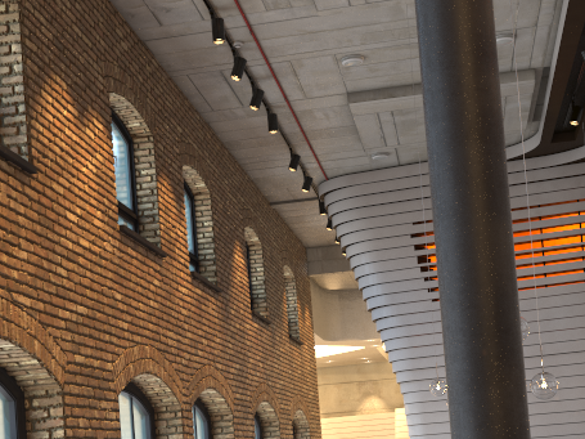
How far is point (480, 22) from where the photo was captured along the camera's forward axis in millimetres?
5666

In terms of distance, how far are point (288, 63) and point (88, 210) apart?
14.6 feet

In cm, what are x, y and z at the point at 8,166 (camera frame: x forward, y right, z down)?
(822, -204, -37)

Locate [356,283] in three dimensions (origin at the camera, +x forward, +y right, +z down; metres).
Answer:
(30.62, 1.72, 1.73)

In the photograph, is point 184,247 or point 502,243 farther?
point 184,247

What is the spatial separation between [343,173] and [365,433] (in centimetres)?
1919

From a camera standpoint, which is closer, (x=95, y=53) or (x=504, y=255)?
(x=504, y=255)

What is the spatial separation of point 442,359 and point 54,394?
10526 millimetres

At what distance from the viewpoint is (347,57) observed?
13604mm

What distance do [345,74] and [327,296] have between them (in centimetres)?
1732

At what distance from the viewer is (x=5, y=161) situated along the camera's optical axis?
824cm

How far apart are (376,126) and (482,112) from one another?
1046 centimetres

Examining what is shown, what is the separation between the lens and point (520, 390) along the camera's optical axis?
17.5ft

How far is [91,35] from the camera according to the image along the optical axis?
10.7 metres

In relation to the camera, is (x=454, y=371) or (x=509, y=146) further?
(x=509, y=146)

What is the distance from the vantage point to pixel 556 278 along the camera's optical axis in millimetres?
17720

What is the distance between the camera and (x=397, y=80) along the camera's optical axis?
1461 centimetres

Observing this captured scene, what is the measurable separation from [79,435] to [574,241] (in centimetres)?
1224

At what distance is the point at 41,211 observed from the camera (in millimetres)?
8775

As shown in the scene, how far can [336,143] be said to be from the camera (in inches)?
675

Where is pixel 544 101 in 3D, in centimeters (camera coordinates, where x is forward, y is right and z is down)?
(1588, 339, -155)

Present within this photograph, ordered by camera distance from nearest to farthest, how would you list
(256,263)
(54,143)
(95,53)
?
(54,143)
(95,53)
(256,263)

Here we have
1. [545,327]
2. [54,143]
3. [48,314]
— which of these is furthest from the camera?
[545,327]
